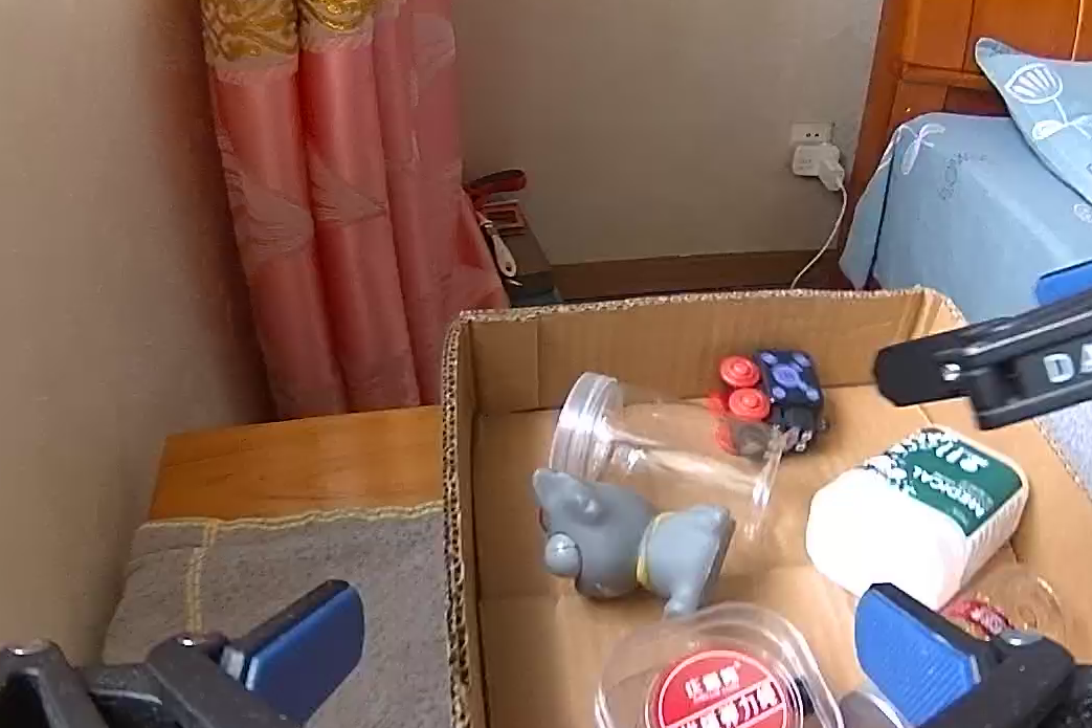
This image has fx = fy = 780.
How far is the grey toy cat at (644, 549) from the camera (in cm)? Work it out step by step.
Physical size ≈ 6.5 cm
Edge pixels: (545, 528), (720, 566)
Size in the image = √((720 - 545)² + (566 - 528)²) = 179 px
Depth = focal length × physical size / size in the image = 780 × 6.5 / 179 = 28.3 cm
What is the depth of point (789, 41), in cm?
121.0
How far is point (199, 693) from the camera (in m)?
0.078
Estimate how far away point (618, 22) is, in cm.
113.8
